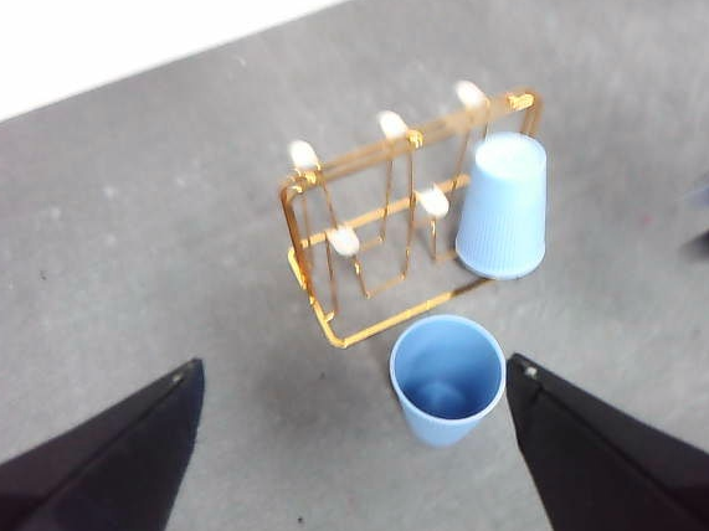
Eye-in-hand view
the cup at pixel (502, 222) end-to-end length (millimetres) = 133
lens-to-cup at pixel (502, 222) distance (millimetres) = 483
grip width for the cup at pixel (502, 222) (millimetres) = 69
